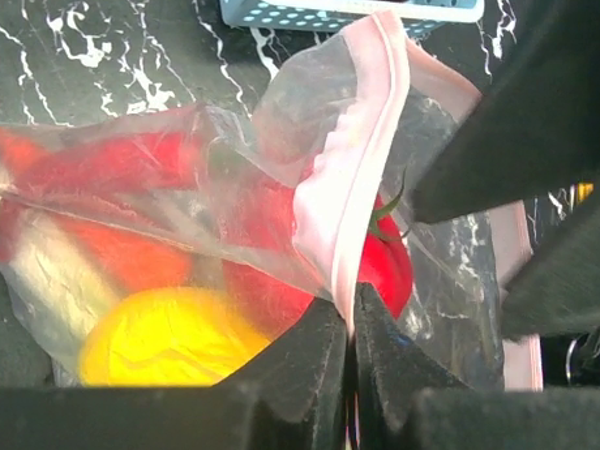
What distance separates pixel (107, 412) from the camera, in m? 0.03 meters
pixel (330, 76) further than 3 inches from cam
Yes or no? yes
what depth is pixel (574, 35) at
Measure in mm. 156 millimeters
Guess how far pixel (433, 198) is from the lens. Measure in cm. 18 centimeters
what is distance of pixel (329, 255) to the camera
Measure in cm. 12 centimeters
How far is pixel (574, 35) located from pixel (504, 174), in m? 0.05 meters
